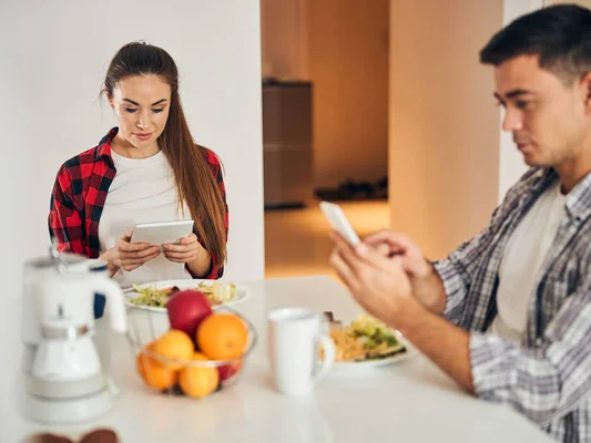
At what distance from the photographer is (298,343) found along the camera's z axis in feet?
4.30

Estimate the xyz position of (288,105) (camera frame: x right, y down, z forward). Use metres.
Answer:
(-0.06, -1.00, 7.26)

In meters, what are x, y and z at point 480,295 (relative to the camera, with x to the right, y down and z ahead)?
(0.39, 0.16, 1.78)

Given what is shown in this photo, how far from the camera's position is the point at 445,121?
4.47 metres

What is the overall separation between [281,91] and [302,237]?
5.28 feet

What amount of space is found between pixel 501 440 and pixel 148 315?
0.88 m

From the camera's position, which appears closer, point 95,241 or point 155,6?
point 95,241

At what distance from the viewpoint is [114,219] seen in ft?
8.66

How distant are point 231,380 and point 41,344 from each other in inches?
11.8

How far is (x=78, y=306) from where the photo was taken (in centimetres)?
126

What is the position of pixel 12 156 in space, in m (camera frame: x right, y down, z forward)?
(-1.06, -0.24, 3.15)

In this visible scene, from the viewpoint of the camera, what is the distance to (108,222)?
264 centimetres

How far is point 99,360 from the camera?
4.38ft

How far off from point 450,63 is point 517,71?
2923 millimetres

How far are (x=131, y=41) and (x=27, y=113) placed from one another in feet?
1.55

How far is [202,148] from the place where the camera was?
296cm

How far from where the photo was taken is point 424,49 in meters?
4.67

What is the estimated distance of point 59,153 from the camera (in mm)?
3171

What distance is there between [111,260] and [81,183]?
352mm

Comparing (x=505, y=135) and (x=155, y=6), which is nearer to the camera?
(x=155, y=6)

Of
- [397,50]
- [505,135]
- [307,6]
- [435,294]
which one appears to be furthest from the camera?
[307,6]

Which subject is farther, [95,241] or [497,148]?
[497,148]

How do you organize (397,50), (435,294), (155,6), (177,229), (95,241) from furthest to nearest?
(397,50), (155,6), (95,241), (177,229), (435,294)
